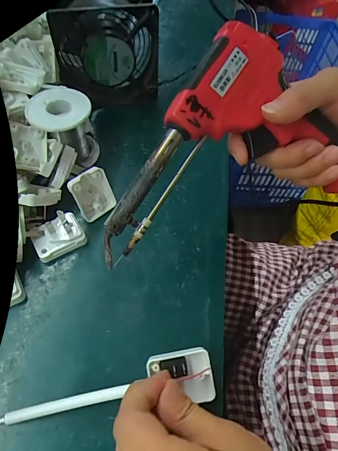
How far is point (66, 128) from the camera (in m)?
0.32
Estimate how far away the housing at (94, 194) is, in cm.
32.5
